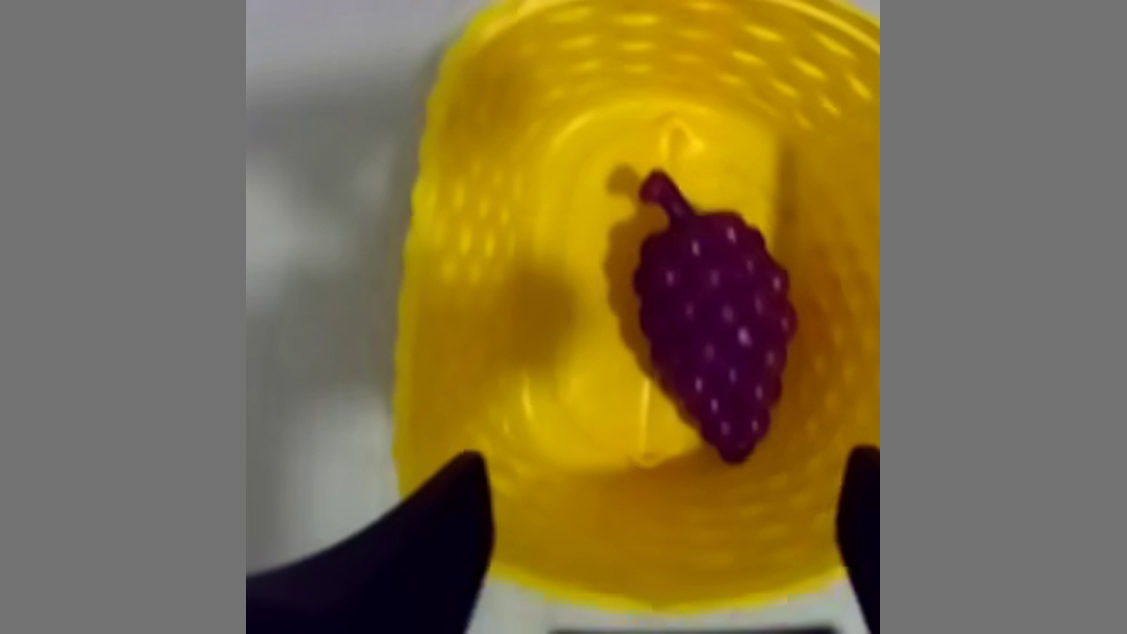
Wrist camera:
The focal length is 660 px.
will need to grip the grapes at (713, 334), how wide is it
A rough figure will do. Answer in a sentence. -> In reality, the grapes at (713, 334) is 65 mm wide.
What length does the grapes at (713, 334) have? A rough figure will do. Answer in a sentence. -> The true length of the grapes at (713, 334), not its pixel size, is 108 mm.
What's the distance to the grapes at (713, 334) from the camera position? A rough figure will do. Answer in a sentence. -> The grapes at (713, 334) appears at a camera distance of 266 mm.
